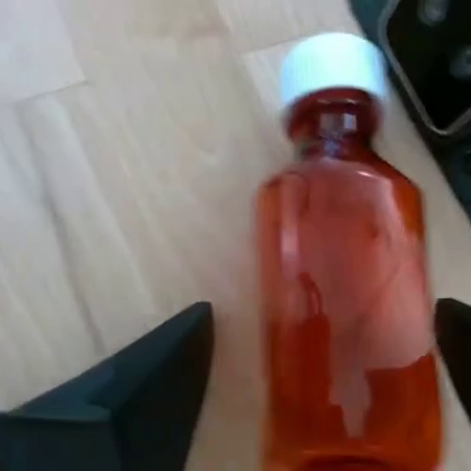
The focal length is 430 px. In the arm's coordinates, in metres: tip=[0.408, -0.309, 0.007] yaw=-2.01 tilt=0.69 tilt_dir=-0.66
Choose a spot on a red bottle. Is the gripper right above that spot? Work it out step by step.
Red bottle: pixel (351, 314)
Going straight down, the gripper lands at: (321, 313)
Error right in the picture ≈ 0.000 m
Error up in the picture ≈ -0.003 m
Picture right, in the arm's axes = (cos(yaw), sin(yaw)) = (cos(-2.01), sin(-2.01)) = (-0.425, -0.905)
Picture up, in the arm's axes = (-sin(yaw), cos(yaw)) = (0.905, -0.425)
Move = error right × picture right + error up × picture up = 0.000 × (-0.425, -0.905) + (-0.003) × (0.905, -0.425) = (-0.003, 0.001) m
Goal = tip + move = (0.408, -0.309) + (-0.003, 0.001) = (0.405, -0.308) m
Length of the move = √((-0.003)² + 0.001²) = 0.003 m
Lined up (within 0.02 m)? 0.003 < 0.02, so yes
